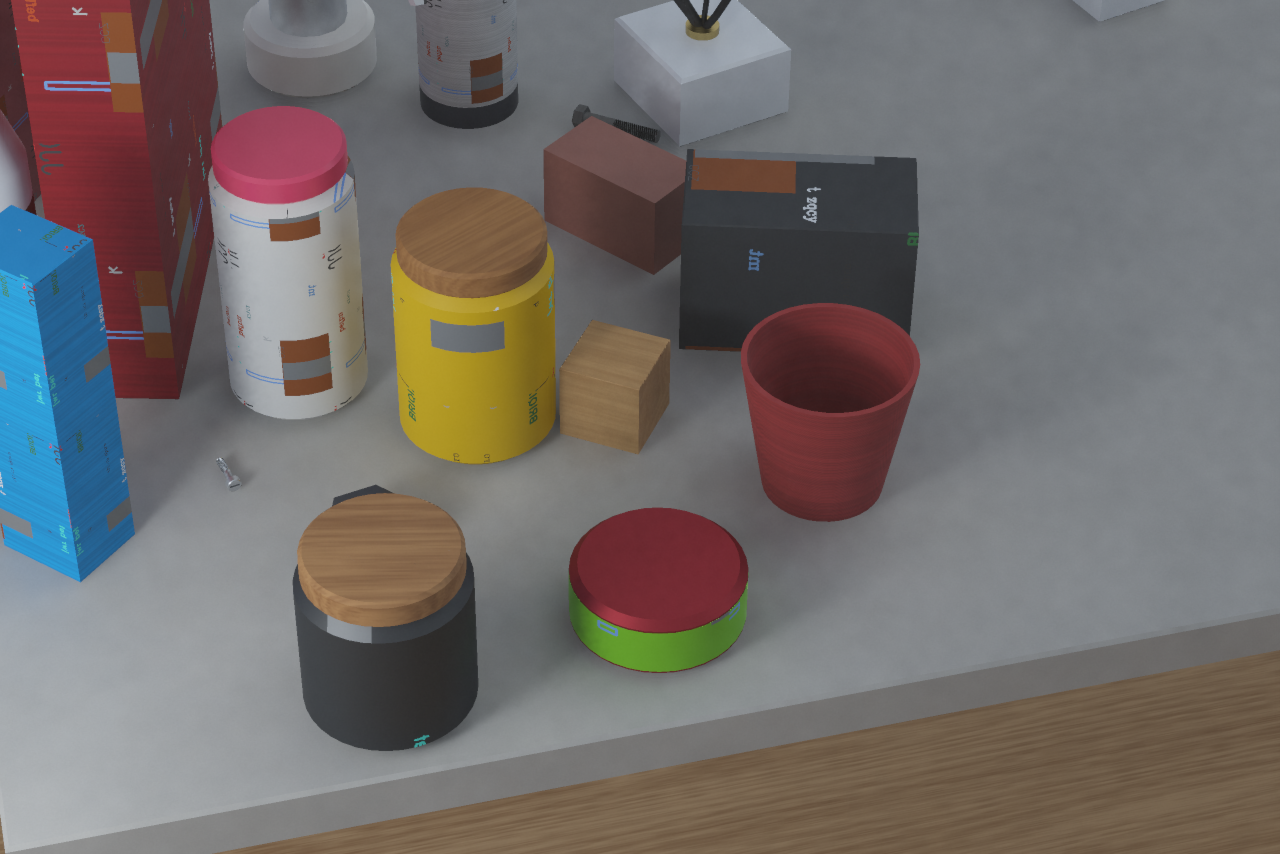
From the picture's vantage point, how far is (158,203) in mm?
1429

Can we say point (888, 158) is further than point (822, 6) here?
No

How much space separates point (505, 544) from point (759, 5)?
1.675ft

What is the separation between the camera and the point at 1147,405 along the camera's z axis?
1.506 m

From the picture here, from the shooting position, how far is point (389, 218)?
5.324 feet

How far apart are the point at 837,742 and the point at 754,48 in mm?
908

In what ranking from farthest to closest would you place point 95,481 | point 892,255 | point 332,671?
point 892,255, point 95,481, point 332,671

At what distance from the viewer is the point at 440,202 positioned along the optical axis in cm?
142.8

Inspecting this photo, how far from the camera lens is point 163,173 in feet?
4.728

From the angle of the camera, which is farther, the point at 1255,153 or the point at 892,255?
the point at 1255,153

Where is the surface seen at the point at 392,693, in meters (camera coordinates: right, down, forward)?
(-0.110, 0.119, 1.284)

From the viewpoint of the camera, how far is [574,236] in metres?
1.612

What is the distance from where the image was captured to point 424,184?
1.648m

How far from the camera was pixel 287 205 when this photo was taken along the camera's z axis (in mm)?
1400

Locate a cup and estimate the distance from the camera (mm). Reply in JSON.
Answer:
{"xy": [827, 378], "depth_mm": 1459}

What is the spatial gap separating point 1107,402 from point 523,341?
31.6 centimetres

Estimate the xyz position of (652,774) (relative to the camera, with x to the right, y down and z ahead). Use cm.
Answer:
(1.0, 28.9, 240.4)

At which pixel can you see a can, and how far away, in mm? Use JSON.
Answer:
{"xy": [658, 590], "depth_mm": 1347}

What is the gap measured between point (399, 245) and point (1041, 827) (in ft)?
3.732
